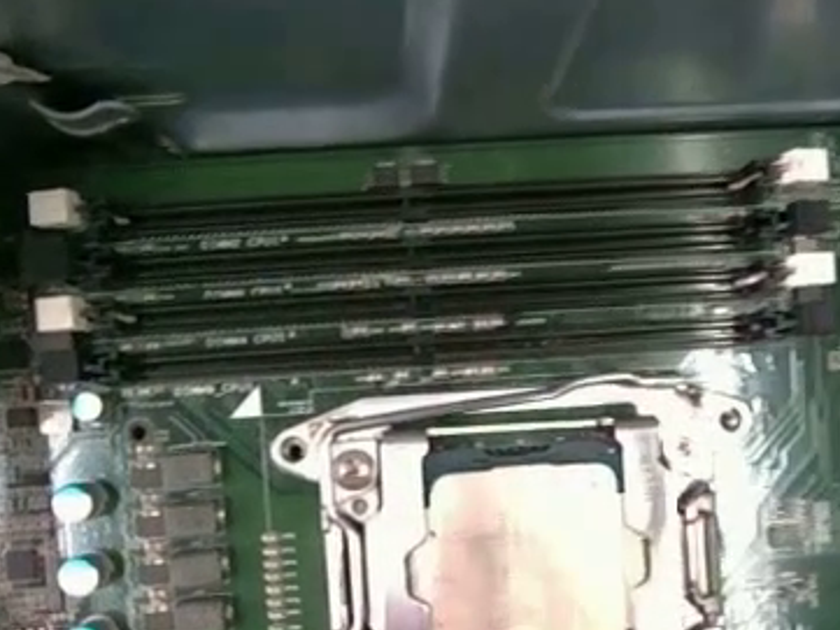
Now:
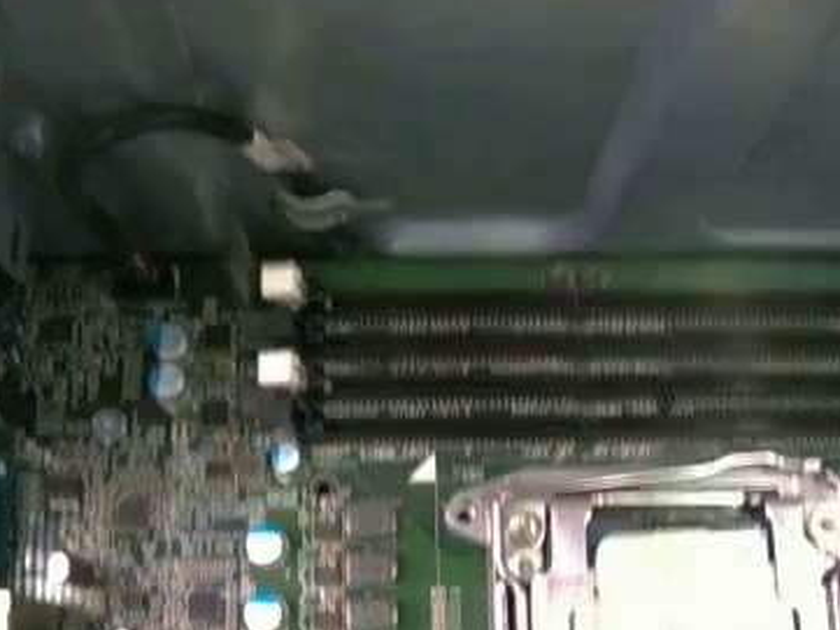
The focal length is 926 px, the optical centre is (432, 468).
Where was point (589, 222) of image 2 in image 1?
[415, 105]
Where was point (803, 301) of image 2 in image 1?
[671, 185]
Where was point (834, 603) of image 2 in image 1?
[688, 528]
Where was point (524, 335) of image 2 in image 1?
[351, 247]
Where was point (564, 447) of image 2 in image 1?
[400, 371]
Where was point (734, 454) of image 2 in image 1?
[587, 369]
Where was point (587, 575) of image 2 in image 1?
[423, 515]
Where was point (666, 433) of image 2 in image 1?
[514, 348]
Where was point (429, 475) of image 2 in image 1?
[253, 410]
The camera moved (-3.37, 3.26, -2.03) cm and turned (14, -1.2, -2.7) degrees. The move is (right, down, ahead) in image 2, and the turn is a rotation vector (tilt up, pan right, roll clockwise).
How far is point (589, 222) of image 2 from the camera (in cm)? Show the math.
Same point in image 1: (415, 105)
Lens distortion: small
Without the rotation = (415, 105) rotated by (-14, 1.2, 2.7) degrees = (446, 348)
Disparity in x = 446 - 589 = -143 px
Pixels from centre = 446 - 432 = 14 px
Depth = (focal length · move right - pixels from centre · move ahead) / disparity = (926 · (-3.37) - 14 · (-2.03)) / (-143) = (-3120.62 - (-28.42)) / (-143) = -3092.2 / (-143) = 21.6 cm
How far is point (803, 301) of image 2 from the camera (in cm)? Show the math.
Same point in image 1: (671, 185)
Lens distortion: small
Without the rotation = (671, 185) rotated by (-14, 1.2, 2.7) degrees = (689, 430)
Disparity in y = 430 - 301 = 129 px
Pixels from centre = 430 - 468 = -38 px
Depth = (focal length · move down - pixels from centre · move ahead) / disparity = (926 · 3.26 - (-38) · (-2.03)) / 129 = (3018.76 - 77.14) / 129 = 2941.62 / 129 = 22.8 cm
